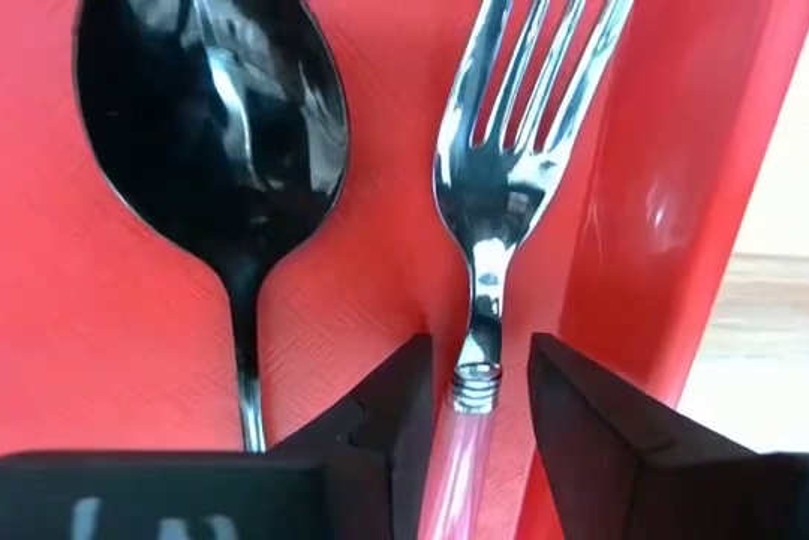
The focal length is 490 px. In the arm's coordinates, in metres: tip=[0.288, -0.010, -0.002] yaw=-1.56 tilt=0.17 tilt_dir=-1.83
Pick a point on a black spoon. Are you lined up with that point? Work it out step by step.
Black spoon: pixel (214, 135)
Where the gripper would land: (481, 356)
Error right in the picture: about -0.048 m
Error up in the picture: about 0.050 m
Picture right, in the arm's axes = (cos(yaw), sin(yaw)) = (cos(-1.56), sin(-1.56)) = (0.011, -1.000)
Picture up, in the arm's axes = (-sin(yaw), cos(yaw)) = (1.000, 0.011)
Move = error right * picture right + error up * picture up = -0.048 * (0.011, -1.000) + 0.050 * (1.000, 0.011) = (0.049, 0.049) m
Target = tip + move = (0.288, -0.010) + (0.049, 0.049) = (0.337, 0.039) m
Distance to move = sqrt(0.049^2 + 0.049^2) = 0.069 m
Lined up (within 0.02 m)? 0.069 >= 0.02, so no
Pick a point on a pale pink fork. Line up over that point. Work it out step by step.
Pale pink fork: pixel (474, 300)
Where the gripper would land: (481, 356)
Error right in the picture: about -0.003 m
Error up in the picture: about 0.015 m
Picture right, in the arm's axes = (cos(yaw), sin(yaw)) = (cos(-1.56), sin(-1.56)) = (0.011, -1.000)
Picture up, in the arm's axes = (-sin(yaw), cos(yaw)) = (1.000, 0.011)
Move = error right * picture right + error up * picture up = -0.003 * (0.011, -1.000) + 0.015 * (1.000, 0.011) = (0.015, 0.003) m
Target = tip + move = (0.288, -0.010) + (0.015, 0.003) = (0.303, -0.007) m
Distance to move = sqrt(0.015^2 + 0.003^2) = 0.015 m
Lined up before moving (within 0.02 m)? 0.015 < 0.02, so yes
